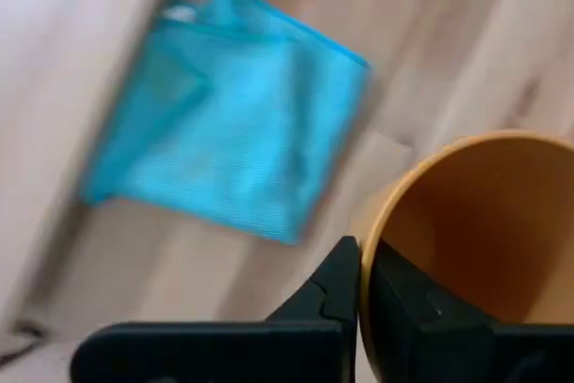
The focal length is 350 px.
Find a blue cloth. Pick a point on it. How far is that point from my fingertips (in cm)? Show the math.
Where the fingertips would meet: at (366, 254), depth ≈ 11.0 cm
Blue cloth: at (222, 138), depth ≈ 25.5 cm
Ahead = object depth - fingertip depth = 25.5 - 11.0 = 14.5 cm
Right of the fingertips ≈ -9.3 cm
Down from the fingertips ≈ -6.0 cm
Total distance = √(ahead² + right² + down²) = √(14.5² + (-9.3)² + (-6.0)²) = 18.2 cm
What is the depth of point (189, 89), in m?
0.250
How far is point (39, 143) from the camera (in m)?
0.234
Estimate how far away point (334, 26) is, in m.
0.263
